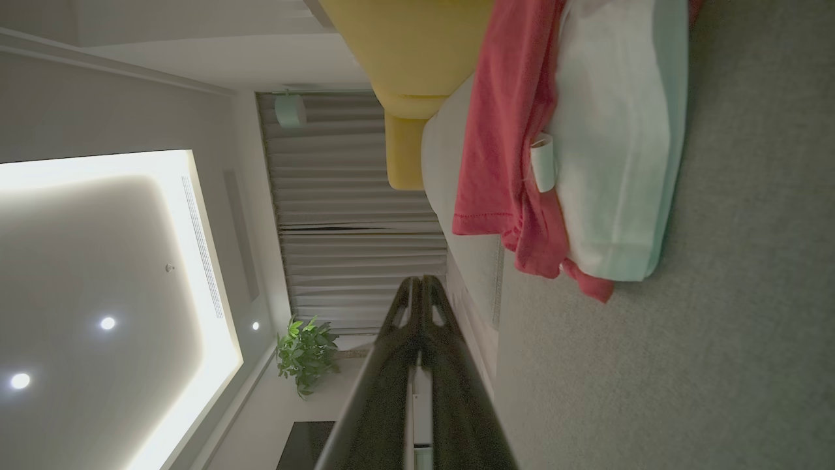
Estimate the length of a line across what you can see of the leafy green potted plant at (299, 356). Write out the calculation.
Actual size: about 71.5 cm
Edge pixels: (278, 375), (328, 332)
Size in pixels = sqrt((328 - 278)^2 + (375 - 332)^2) = 66 px
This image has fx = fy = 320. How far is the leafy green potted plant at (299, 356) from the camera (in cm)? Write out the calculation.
Depth = focal length * actual size / size in pixels = 320 * 71.5 / 66 = 346.7 cm
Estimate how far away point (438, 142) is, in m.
1.29
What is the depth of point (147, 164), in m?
2.15
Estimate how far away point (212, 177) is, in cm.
293.6
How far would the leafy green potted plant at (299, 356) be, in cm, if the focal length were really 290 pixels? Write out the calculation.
Depth = focal length * actual size / size in pixels = 290 * 71.5 / 66 = 314.2 cm
